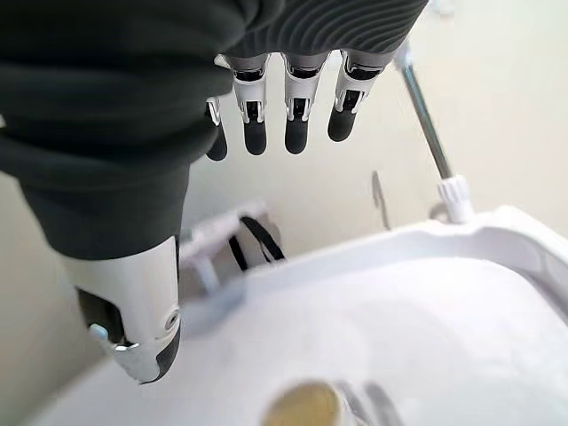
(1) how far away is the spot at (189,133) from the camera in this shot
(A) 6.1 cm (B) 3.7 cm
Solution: A
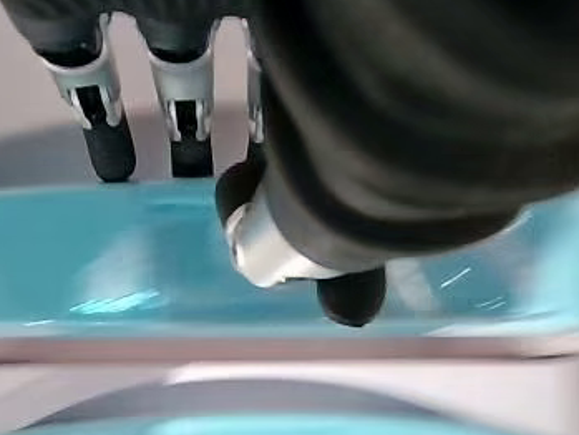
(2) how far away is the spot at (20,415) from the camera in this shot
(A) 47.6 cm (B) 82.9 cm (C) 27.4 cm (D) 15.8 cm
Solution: C
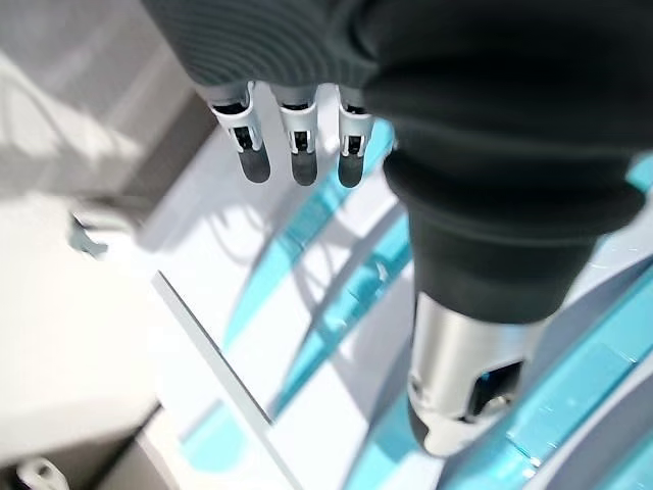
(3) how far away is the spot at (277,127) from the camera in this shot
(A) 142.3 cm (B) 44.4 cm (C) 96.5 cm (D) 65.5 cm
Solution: B
